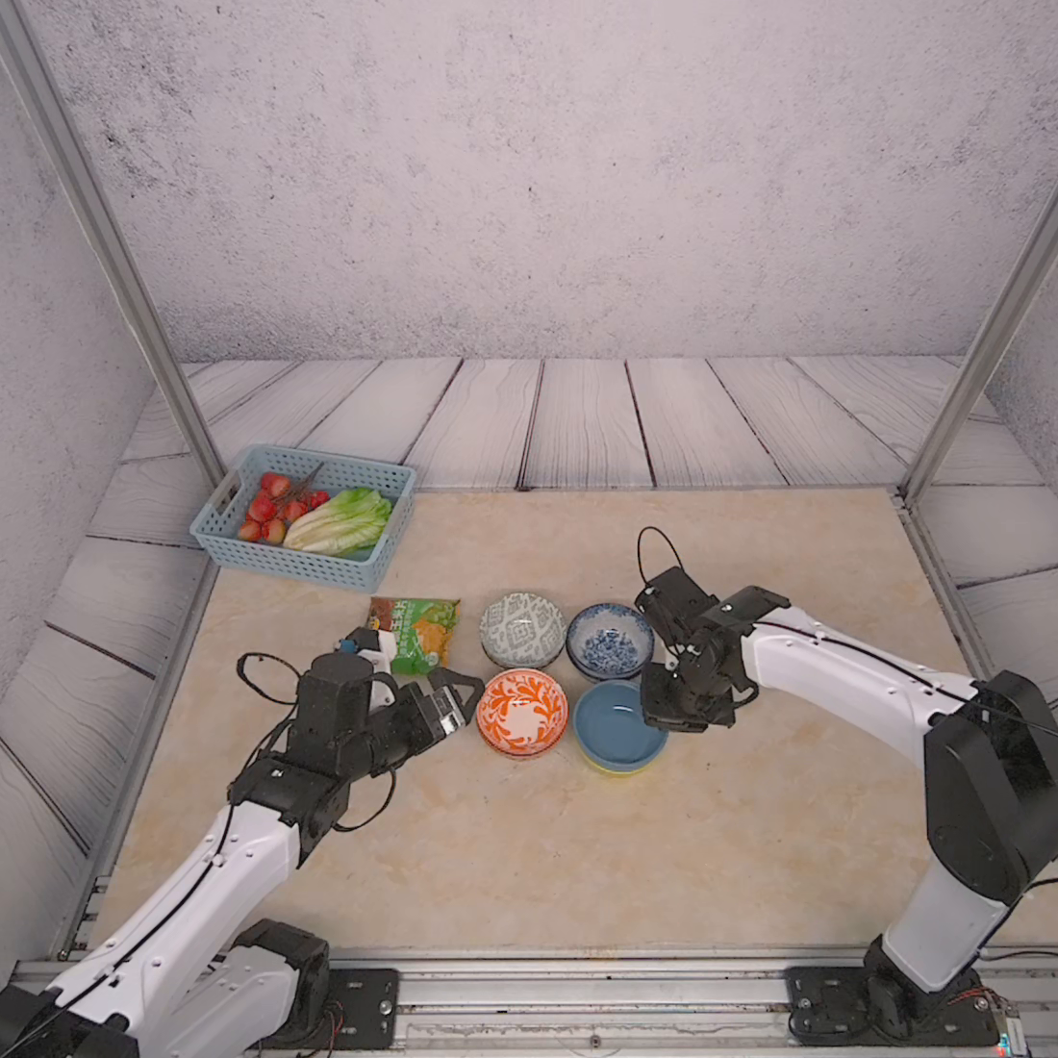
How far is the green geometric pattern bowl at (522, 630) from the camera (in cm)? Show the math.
True span ≈ 11.5 cm
Opposite edges: (484, 611), (560, 648)
Span in the image = √((560 - 484)² + (648 - 611)²) = 85 px
Focal length ≈ 730 px
Distance = focal length · true span / span in the image = 730 · 11.5 / 85 = 98.8 cm
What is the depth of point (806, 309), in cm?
101.9
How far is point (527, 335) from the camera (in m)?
1.057
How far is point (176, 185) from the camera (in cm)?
89.1
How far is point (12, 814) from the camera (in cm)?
76.5
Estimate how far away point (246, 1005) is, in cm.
57.4
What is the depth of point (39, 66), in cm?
78.1
